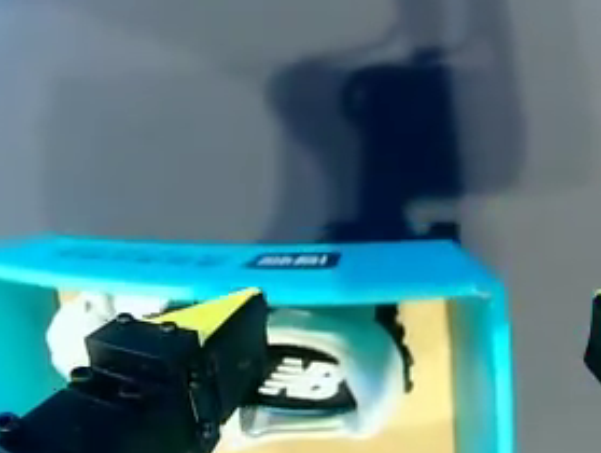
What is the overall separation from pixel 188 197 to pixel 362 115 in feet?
0.51

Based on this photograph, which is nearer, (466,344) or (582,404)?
(466,344)

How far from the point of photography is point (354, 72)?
33.6 cm

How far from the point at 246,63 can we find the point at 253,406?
0.835 ft

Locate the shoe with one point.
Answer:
(317, 378)

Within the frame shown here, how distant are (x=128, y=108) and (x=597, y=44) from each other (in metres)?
0.41

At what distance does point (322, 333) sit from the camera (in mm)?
269

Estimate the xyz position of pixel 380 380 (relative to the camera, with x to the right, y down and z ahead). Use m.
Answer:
(0.041, 0.091, 0.253)

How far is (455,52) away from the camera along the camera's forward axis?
32.1 cm

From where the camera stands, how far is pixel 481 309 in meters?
0.22

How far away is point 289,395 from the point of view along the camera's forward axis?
0.984ft

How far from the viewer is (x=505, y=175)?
324 mm

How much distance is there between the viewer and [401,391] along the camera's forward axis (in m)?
0.27

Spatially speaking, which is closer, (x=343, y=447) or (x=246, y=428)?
(x=246, y=428)

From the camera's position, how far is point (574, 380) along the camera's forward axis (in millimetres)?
332

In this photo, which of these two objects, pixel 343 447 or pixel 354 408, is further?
pixel 343 447

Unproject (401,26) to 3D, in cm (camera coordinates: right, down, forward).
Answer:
(7.6, -15.5, 32.5)

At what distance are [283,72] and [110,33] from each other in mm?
175
